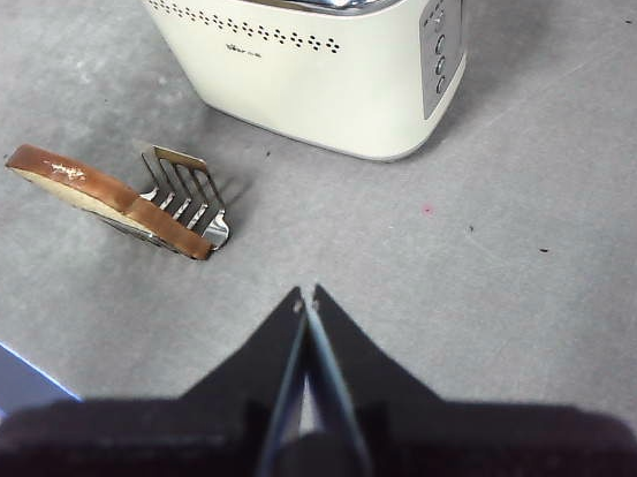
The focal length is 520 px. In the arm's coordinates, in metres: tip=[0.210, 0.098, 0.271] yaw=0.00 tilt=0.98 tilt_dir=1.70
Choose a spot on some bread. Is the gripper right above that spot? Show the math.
Bread: at (80, 183)
Spot straight below the gripper: (375, 469)
Offset right in the picture ~ -0.164 m
Offset up in the picture ~ 0.142 m
Picture right, in the arm's axes = (cos(yaw), sin(yaw)) = (cos(0.00), sin(0.00)) = (1.000, 0.000)
Picture up, in the arm's axes = (-sin(yaw), cos(yaw)) = (0.000, 1.000)
Move = offset right * picture right + offset up * picture up = -0.164 * (1.000, 0.000) + 0.142 * (0.000, 1.000) = (-0.164, 0.142) m
Target = tip + move = (0.210, 0.098) + (-0.164, 0.142) = (0.046, 0.240) m
Distance to move = sqrt((-0.164)**2 + 0.142**2) = 0.217 m
Lined up (within 0.02 m)? 0.217 >= 0.02, so no
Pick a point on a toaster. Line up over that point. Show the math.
Toaster: at (319, 32)
Spot straight below the gripper: (375, 469)
Offset right in the picture ~ -0.011 m
Offset up in the picture ~ 0.226 m
Picture right, in the arm's axes = (cos(yaw), sin(yaw)) = (cos(0.00), sin(0.00)) = (1.000, 0.000)
Picture up, in the arm's axes = (-sin(yaw), cos(yaw)) = (0.000, 1.000)
Move = offset right * picture right + offset up * picture up = -0.011 * (1.000, 0.000) + 0.226 * (0.000, 1.000) = (-0.011, 0.226) m
Target = tip + move = (0.210, 0.098) + (-0.011, 0.226) = (0.199, 0.324) m
Distance to move = sqrt((-0.011)**2 + 0.226**2) = 0.226 m
Lined up before the move (within 0.02 m)? 0.226 >= 0.02, so no
